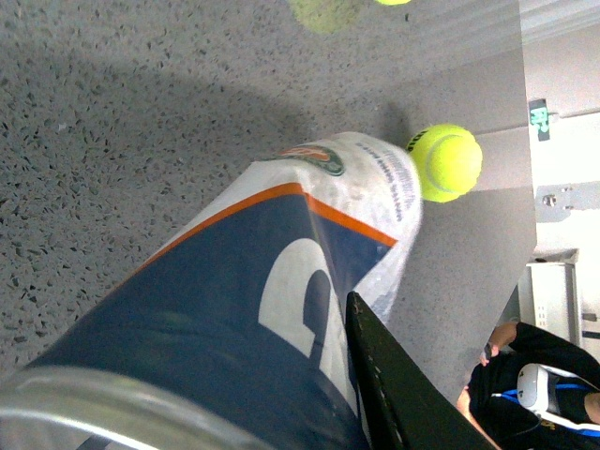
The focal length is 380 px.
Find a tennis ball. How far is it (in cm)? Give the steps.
Position in the image: (446, 155)
Opposite edges: (435, 125), (459, 195)
Apparent size = √((459 - 435)² + (195 - 125)²) = 74 px
Physical size ≈ 6.4 cm
Distance from the camera = focal length × physical size / apparent size = 380 × 6.4 / 74 = 32.9 cm
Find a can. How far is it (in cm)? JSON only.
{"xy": [217, 349], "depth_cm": 6.3}
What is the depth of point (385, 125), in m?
0.330
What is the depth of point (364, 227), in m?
0.138
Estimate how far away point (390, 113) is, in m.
0.339
